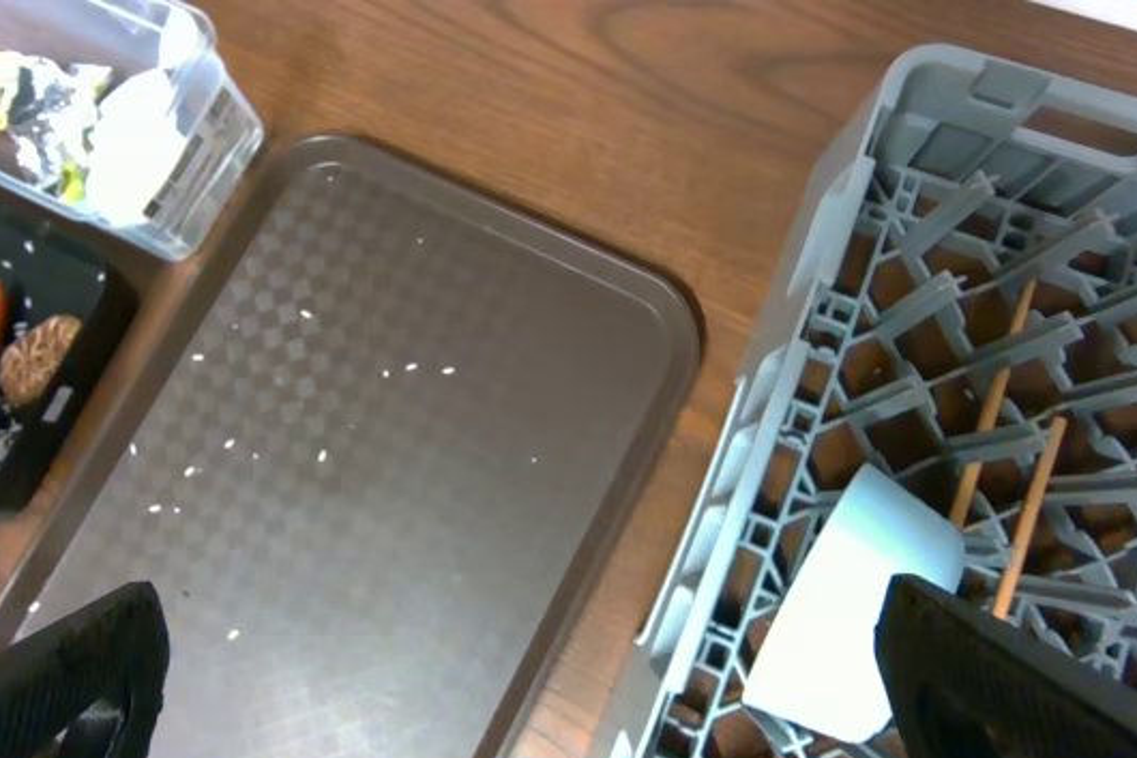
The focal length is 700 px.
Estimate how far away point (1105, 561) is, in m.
0.349
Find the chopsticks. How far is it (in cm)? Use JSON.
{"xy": [994, 398], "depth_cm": 36.9}
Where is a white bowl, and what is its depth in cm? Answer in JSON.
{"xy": [842, 602], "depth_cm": 25.4}
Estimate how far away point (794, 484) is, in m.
0.375
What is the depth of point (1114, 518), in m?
0.364
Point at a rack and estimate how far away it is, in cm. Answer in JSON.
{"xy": [852, 323], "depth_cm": 38.9}
